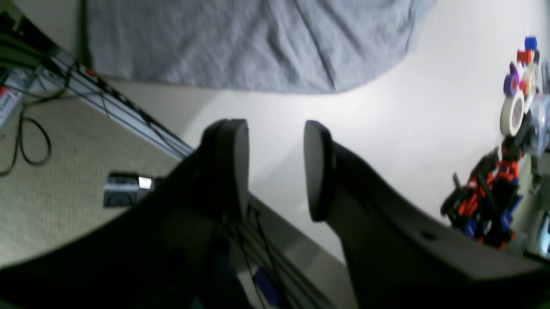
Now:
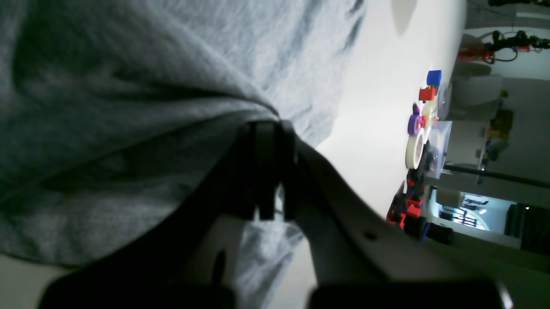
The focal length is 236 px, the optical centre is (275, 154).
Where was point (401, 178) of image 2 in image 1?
[488, 140]
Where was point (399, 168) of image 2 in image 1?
[489, 129]
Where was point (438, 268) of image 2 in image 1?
on the gripper
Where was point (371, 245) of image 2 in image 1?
on the gripper
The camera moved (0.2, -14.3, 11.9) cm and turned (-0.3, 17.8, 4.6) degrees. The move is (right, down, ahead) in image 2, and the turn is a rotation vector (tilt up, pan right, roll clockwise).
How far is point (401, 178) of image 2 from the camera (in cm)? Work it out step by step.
In image 1: (488, 140)
Lens distortion: small
Without the rotation = (488, 140) rotated by (0.3, -17.8, -4.6) degrees = (380, 130)
Shift in y = 130 − 178 = -48 px
Pixels from centre = 130 − 154 = -24 px
Depth = (focal length × move down − pixels from centre × move ahead) ÷ shift = (236 × (-14.3) − (-24) × 11.9) ÷ (-48) = (-3374.8 − (-285.6)) ÷ (-48) = -3089.2 ÷ (-48) = 64.4 cm
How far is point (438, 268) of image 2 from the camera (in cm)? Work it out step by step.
In image 1: it moves with the camera, so can't triangulate
Estimated depth ≈ 5.0 cm
